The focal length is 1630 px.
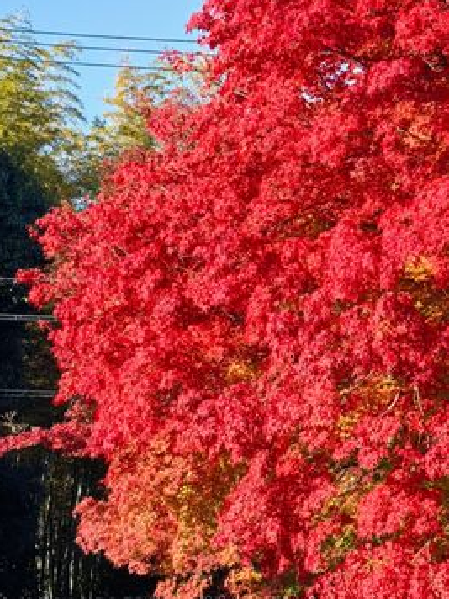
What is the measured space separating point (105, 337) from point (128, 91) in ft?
89.1

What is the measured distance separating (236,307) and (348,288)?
1755 mm

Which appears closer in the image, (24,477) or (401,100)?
(401,100)

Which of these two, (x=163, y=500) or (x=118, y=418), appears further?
(x=163, y=500)

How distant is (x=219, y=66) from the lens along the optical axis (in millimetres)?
13887

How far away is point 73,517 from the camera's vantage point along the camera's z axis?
3357cm

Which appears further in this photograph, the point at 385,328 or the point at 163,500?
the point at 163,500

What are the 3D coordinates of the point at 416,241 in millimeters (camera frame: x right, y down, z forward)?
(1401, -424, 11873)

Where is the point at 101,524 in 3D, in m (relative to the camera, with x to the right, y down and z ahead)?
(-1.60, 2.92, 21.32)

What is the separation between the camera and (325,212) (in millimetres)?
13339

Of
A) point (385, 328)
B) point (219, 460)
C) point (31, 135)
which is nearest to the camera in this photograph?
point (385, 328)

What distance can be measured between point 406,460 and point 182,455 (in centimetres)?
392

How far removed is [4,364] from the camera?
29687 millimetres

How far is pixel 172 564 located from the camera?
19.7 metres

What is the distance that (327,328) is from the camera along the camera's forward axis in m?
12.5

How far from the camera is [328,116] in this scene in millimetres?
12747

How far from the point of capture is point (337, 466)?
46.8ft

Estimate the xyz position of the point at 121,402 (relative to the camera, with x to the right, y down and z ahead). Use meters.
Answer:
(-0.94, 0.94, 14.89)

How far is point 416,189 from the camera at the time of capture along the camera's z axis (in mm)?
12485

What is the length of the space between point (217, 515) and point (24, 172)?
1474 cm

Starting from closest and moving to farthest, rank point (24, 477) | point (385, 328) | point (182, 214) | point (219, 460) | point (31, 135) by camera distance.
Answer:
point (385, 328), point (182, 214), point (219, 460), point (24, 477), point (31, 135)

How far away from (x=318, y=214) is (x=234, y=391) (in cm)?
167

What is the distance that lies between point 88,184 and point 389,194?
90.4 ft
